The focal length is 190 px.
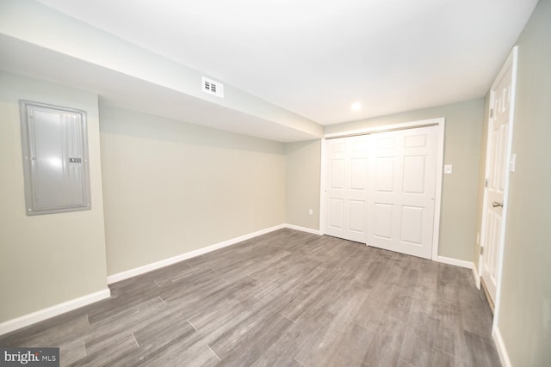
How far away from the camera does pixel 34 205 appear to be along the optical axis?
1655mm

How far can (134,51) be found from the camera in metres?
1.60

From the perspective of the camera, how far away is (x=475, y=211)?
2635 mm

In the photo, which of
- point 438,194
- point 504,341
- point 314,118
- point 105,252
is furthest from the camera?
point 314,118

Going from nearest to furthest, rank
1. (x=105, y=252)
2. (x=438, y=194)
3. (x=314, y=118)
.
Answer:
1. (x=105, y=252)
2. (x=438, y=194)
3. (x=314, y=118)

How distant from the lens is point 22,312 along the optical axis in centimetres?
163

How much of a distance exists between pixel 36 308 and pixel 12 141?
1.45m

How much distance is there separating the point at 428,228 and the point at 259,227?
117 inches

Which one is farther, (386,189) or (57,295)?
(386,189)

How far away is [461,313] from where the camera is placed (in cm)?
181

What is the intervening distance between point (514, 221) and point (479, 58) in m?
1.46

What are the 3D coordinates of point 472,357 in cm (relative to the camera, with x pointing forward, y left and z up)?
(138, -141, -125)

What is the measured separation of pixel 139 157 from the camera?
250 centimetres

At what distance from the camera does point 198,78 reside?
6.53ft

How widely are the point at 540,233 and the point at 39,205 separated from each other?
354 cm

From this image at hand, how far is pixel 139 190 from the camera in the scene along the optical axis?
98.7 inches

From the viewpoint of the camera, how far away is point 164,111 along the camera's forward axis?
8.01 feet

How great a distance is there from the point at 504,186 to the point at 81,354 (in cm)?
358

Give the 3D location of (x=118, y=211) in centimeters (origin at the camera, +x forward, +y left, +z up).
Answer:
(234, 192, -34)

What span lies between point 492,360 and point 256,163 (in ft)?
12.2

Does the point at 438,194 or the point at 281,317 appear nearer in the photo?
the point at 281,317

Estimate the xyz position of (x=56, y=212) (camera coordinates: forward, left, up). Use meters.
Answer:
(1.75, 2.01, -0.27)

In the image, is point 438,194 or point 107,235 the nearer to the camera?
point 107,235
